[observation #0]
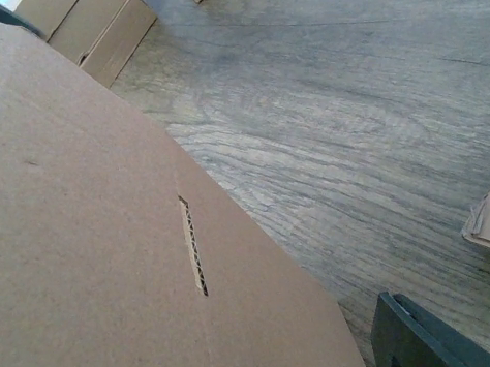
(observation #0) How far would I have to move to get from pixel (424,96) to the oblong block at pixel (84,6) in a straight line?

About 49.2 cm

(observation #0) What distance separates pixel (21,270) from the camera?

About 6.4 cm

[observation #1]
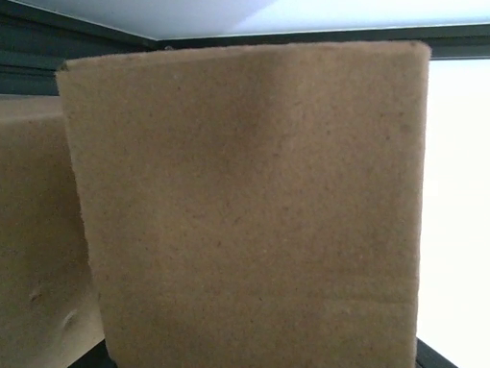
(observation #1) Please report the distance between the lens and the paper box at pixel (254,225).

About 5.9 cm

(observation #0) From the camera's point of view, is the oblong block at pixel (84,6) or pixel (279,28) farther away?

The oblong block at pixel (84,6)

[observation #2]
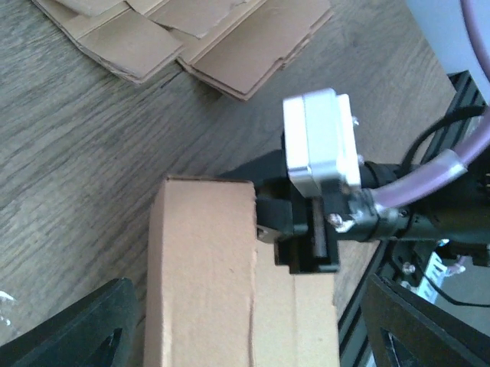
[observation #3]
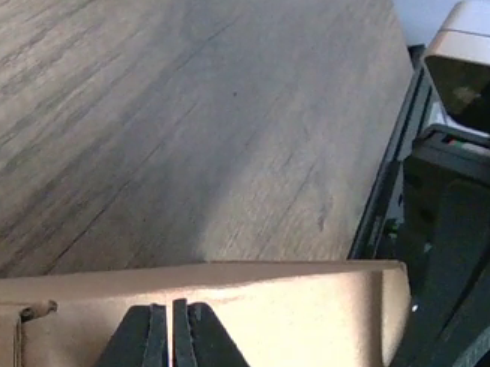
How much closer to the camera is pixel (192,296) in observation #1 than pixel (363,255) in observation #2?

29.9 cm

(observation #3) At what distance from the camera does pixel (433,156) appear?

About 22.7 cm

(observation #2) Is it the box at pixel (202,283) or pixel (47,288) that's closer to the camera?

The box at pixel (202,283)

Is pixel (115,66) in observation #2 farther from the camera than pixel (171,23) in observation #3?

No

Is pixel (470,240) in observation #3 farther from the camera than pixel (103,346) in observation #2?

Yes

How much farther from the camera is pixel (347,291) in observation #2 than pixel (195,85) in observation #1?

28.7 cm

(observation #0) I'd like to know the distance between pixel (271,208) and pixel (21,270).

About 27.0 cm

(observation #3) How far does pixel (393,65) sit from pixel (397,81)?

About 1.8 cm

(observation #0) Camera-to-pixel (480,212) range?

About 21.5 cm

